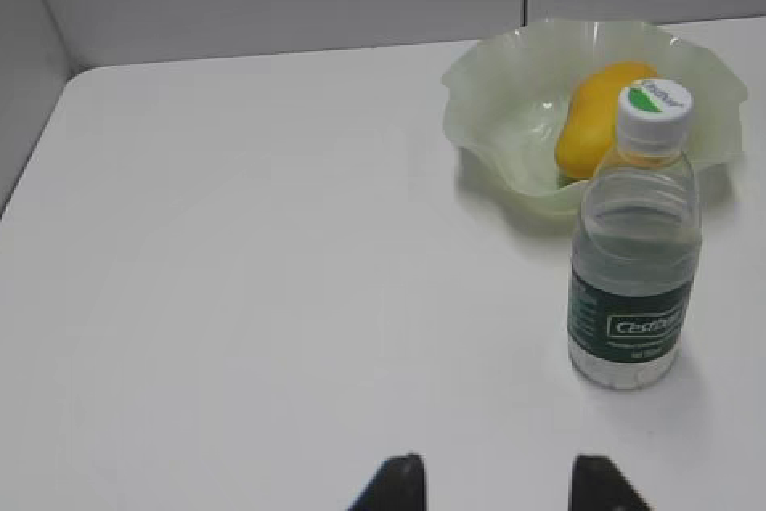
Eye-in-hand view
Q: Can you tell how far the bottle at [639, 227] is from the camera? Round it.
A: Roughly 36 centimeters
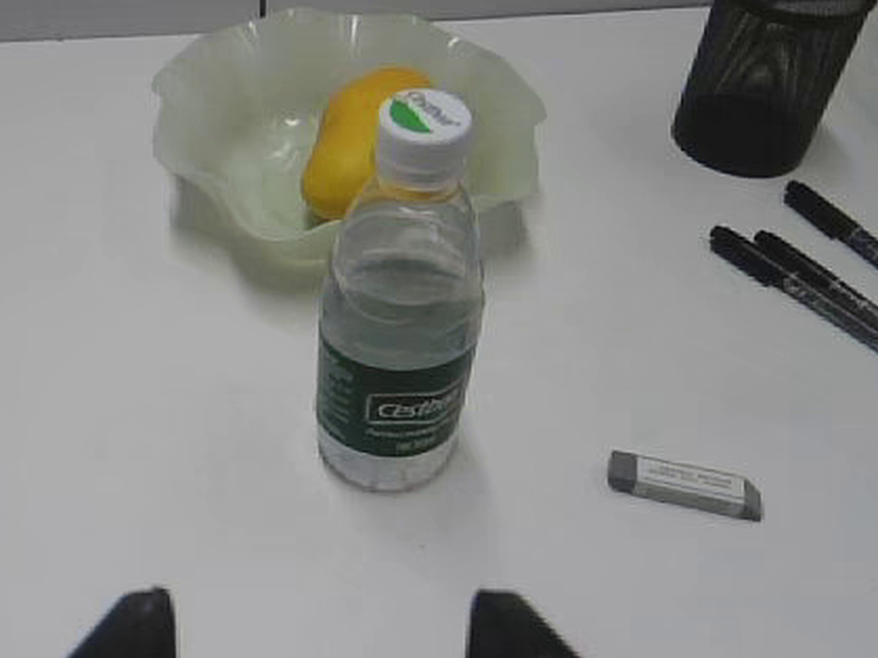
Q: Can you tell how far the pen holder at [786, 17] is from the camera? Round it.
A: Roughly 54 centimeters
